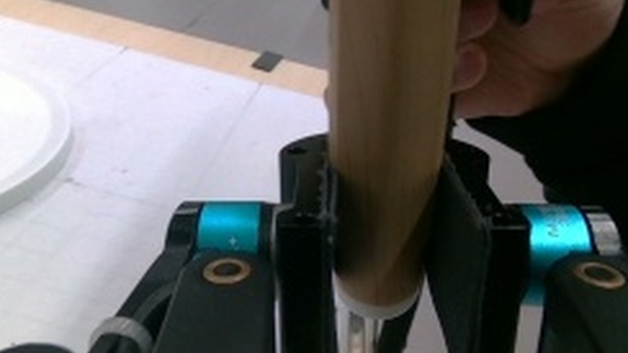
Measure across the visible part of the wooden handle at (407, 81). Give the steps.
Actual size ~ 1.8 cm
Edge pixels: (331, 76), (449, 84)
Size in pixels = sqrt((449 - 331)**2 + (84 - 76)**2) = 118 px
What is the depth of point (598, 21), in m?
0.189
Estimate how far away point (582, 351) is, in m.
0.062
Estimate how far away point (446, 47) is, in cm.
8.4
